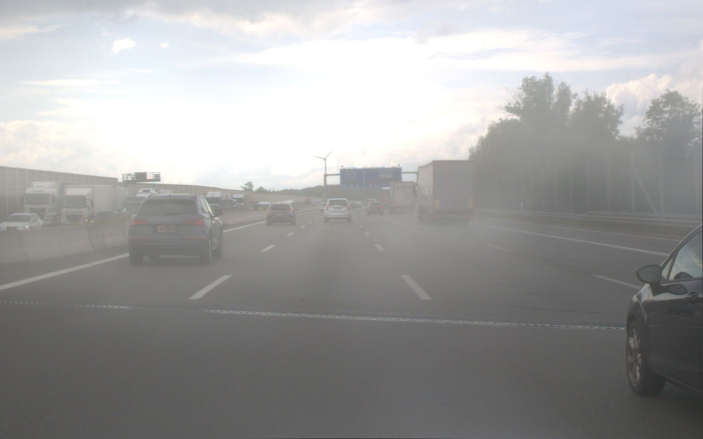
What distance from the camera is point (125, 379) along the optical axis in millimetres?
10726

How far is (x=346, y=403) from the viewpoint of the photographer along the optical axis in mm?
9512

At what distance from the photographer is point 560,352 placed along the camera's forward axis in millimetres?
12551

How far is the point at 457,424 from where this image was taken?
8529 millimetres

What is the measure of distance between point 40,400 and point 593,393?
4330 millimetres

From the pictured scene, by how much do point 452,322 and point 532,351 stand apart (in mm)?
3253

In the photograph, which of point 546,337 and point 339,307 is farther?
point 339,307

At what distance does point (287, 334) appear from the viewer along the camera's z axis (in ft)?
47.0

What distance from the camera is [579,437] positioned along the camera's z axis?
26.6 feet

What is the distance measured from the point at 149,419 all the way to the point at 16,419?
943 mm

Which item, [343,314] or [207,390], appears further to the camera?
[343,314]

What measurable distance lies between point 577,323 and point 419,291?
217 inches

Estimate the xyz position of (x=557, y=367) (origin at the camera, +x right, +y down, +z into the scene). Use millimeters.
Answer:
(1895, 1384, 11446)

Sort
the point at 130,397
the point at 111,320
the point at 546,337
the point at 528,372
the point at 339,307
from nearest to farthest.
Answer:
the point at 130,397
the point at 528,372
the point at 546,337
the point at 111,320
the point at 339,307

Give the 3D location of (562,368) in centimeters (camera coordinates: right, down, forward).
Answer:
(192, 137, 1128)

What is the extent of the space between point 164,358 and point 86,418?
3.30 m

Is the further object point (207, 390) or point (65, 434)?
point (207, 390)

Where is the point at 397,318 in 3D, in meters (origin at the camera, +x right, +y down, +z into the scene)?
(0.63, 1.34, 16.27)

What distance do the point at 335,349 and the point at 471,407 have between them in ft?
11.7

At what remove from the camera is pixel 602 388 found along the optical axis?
10190mm

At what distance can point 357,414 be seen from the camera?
353 inches

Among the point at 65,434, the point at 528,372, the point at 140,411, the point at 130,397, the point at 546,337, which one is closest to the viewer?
the point at 65,434

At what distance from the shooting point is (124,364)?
11677 millimetres
